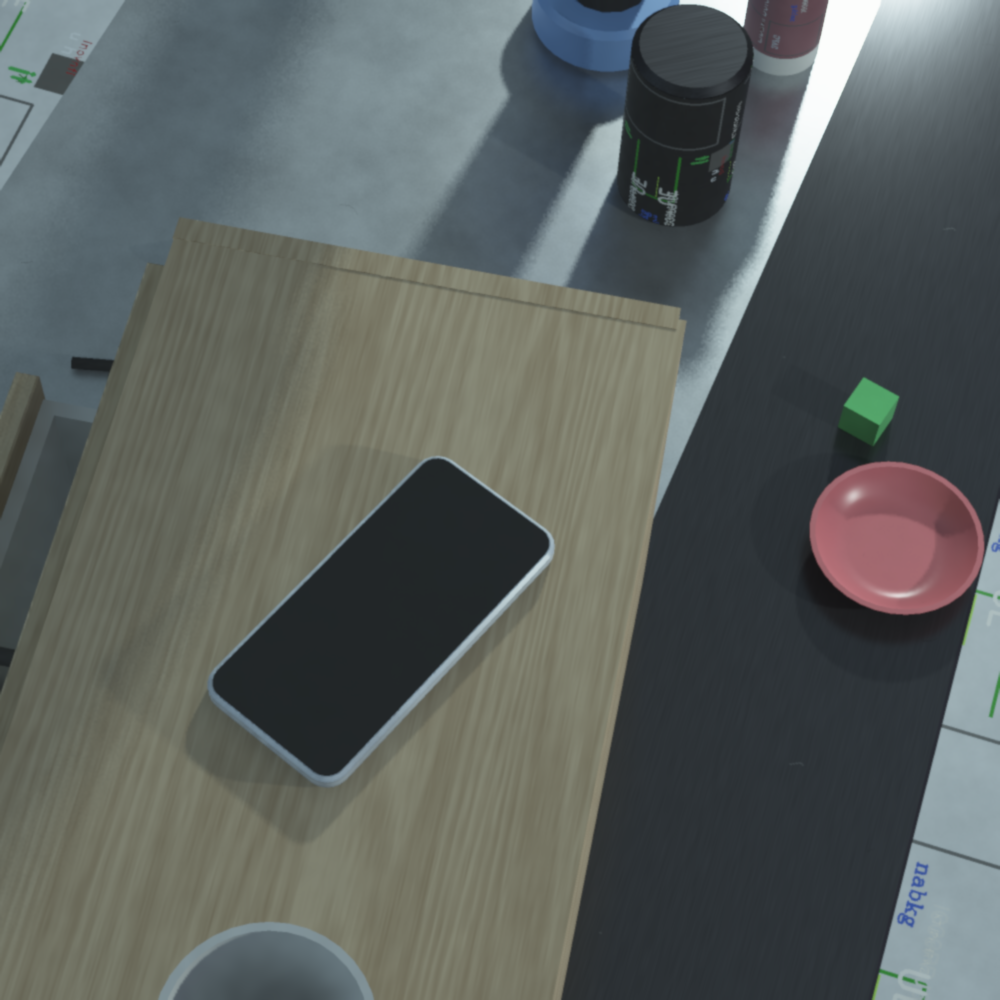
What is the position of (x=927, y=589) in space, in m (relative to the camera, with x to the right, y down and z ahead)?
(0.224, 0.047, 1.245)

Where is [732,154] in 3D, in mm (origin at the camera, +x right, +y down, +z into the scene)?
(130, -193, 1326)

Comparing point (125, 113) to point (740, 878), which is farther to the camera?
point (125, 113)

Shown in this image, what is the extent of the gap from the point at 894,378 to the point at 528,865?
50.2 cm

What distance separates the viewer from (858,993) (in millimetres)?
1139

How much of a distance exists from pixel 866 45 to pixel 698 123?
208 millimetres

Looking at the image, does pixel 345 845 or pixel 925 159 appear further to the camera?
pixel 925 159

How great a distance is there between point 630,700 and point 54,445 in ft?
1.045

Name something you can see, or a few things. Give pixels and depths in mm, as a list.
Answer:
- can [683,113]: 1271 mm
- bowl [896,538]: 1260 mm

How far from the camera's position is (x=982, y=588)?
81.99 inches

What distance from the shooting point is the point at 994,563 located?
2095 millimetres

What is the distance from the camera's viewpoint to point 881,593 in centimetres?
124.3

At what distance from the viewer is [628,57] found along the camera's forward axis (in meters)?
1.406

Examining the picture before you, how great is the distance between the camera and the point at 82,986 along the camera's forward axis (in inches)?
34.65

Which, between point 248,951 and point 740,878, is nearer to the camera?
point 248,951

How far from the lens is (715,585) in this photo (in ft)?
4.094

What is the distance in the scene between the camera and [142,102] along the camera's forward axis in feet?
4.586

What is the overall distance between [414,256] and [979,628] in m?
0.889
